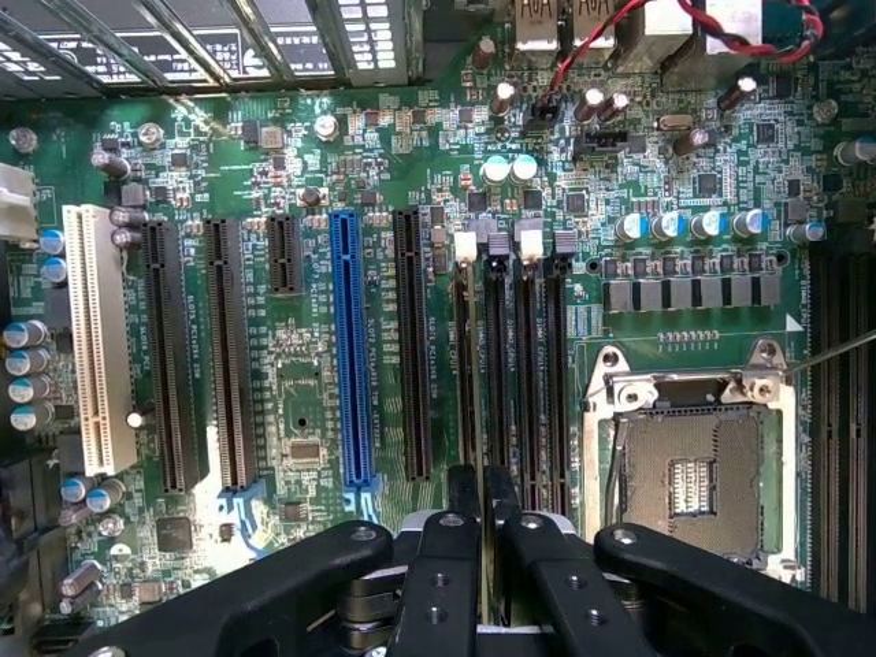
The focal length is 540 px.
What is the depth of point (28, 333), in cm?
17.5
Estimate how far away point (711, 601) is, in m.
0.09
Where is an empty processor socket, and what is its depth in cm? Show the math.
Location: (690, 474)
Edge pixels: (582, 440), (795, 482)
Size in the image = sqrt((795 - 582)**2 + (482 - 440)**2) = 217 px
Actual size ~ 8.0 cm
Depth = focal length * actual size / size in the image = 540 * 8.0 / 217 = 19.9 cm
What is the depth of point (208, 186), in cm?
18.2
